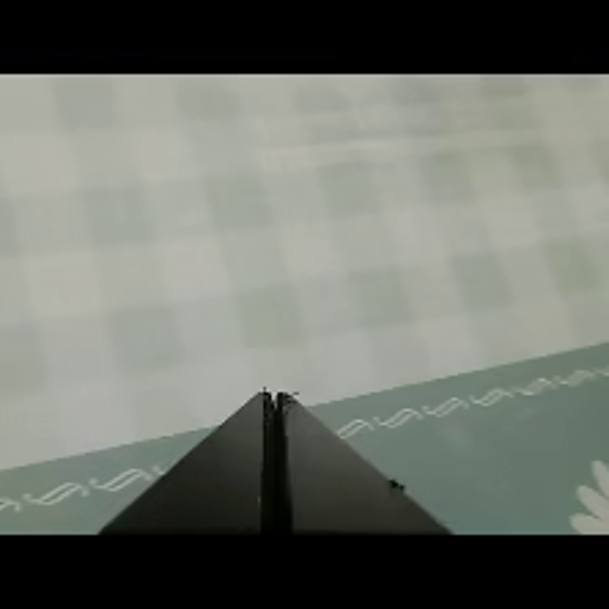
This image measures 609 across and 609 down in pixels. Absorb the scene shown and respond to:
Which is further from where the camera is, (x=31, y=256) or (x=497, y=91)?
(x=497, y=91)

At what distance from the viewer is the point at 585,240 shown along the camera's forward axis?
0.51 meters

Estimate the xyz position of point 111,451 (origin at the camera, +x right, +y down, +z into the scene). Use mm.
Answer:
(-108, 82, 364)

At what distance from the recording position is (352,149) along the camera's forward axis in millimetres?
464

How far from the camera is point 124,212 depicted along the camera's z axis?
40.2 centimetres

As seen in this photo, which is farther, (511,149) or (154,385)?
(511,149)

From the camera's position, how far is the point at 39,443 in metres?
0.35

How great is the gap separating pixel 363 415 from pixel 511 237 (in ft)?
0.59

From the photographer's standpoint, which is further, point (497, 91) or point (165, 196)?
point (497, 91)

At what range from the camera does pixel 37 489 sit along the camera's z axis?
1.140ft

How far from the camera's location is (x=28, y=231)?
1.252 feet

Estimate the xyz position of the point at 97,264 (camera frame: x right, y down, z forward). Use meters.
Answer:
(-0.123, -0.024, 0.389)

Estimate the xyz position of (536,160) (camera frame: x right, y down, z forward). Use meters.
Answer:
(0.179, -0.111, 0.516)

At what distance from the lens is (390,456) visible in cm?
41.2

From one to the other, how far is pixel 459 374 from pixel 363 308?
0.08 meters

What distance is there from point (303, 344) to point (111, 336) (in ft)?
0.38

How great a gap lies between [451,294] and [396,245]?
51 millimetres

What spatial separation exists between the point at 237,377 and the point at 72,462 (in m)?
0.10

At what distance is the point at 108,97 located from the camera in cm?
41.9

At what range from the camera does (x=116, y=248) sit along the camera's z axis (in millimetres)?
395

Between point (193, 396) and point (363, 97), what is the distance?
24.9 centimetres
